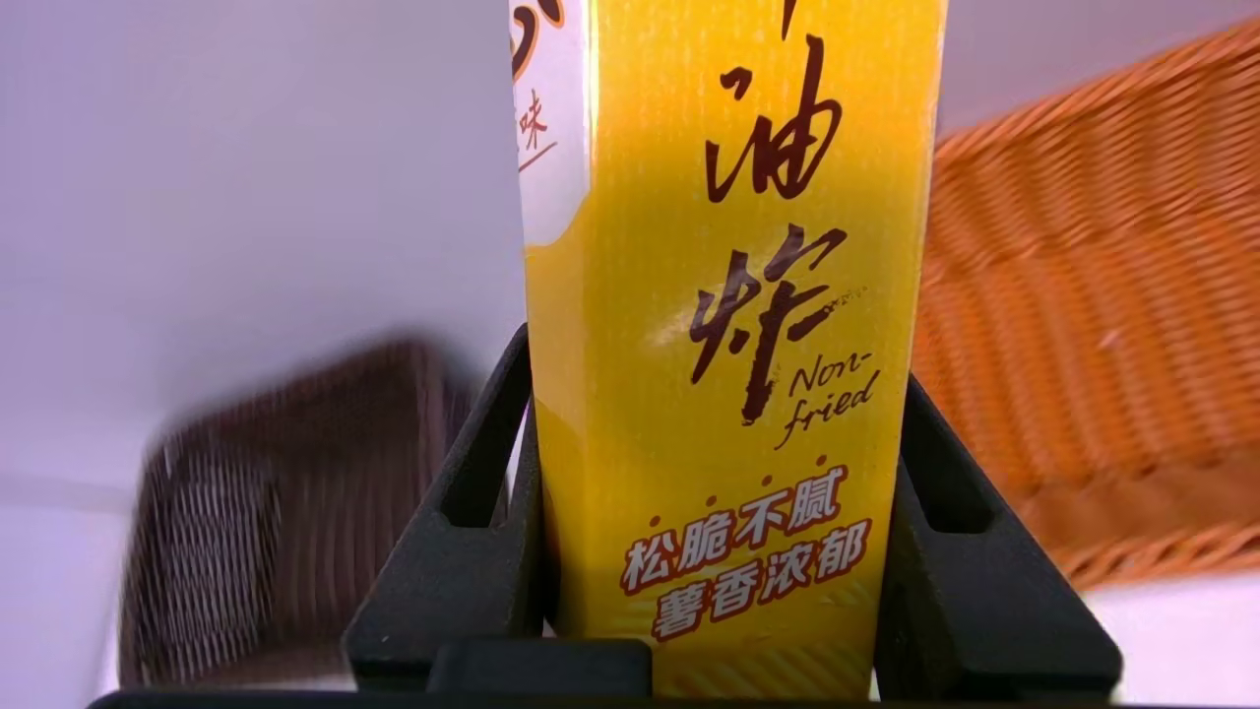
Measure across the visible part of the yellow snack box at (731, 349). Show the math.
Actual size ≈ 4.9 cm
Edges: (531, 349), (909, 349)
Size in pixels = 909 − 531 = 378 px
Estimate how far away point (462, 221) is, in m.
0.315
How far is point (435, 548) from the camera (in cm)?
8.1
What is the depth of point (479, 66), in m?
0.236
